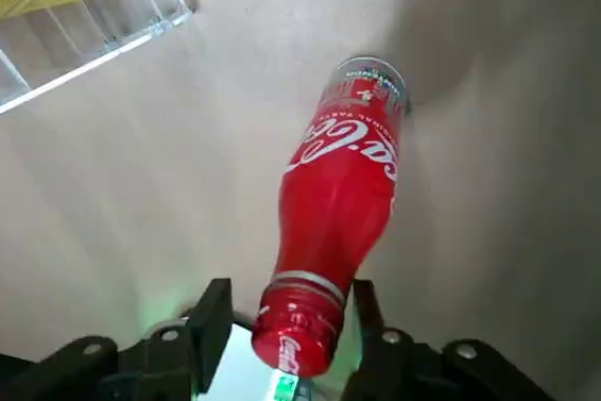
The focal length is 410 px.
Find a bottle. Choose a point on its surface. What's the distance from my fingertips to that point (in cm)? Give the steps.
Where the fingertips would meet: at (292, 299), depth ≈ 15.6 cm
Bottle: at (337, 191), depth ≈ 16.0 cm
Ahead = object depth - fingertip depth = 16.0 - 15.6 = 0.4 cm
Right of the fingertips ≈ 1.7 cm
Down from the fingertips ≈ -4.0 cm
Straight-line distance = √(ahead² + right² + down²) = √(0.4² + 1.7² + (-4.0)²) = 4.4 cm
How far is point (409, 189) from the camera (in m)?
0.310
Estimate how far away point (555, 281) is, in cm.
32.7
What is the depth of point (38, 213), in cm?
43.9
